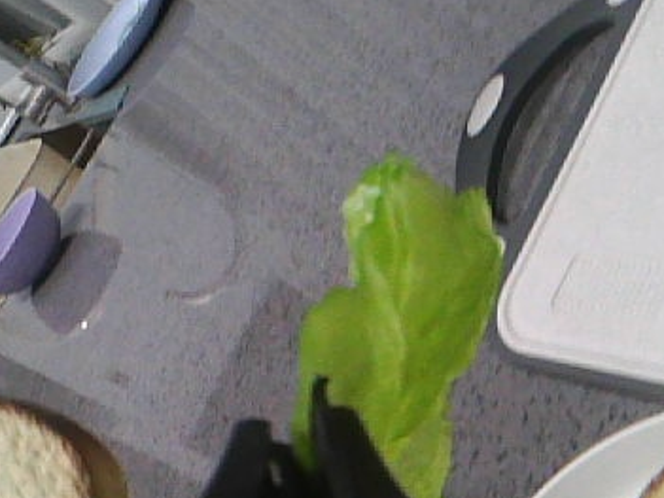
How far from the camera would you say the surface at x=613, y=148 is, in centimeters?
Roughly 40.3 cm.
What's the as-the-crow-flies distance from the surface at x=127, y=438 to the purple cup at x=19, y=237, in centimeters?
Roughly 42.7 cm.
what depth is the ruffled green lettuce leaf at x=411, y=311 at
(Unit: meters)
Roughly 0.131 m.
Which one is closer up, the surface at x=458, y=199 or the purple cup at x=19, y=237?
The surface at x=458, y=199.
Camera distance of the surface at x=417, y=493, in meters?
Roughly 0.136 m.
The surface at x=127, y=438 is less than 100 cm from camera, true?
Yes.
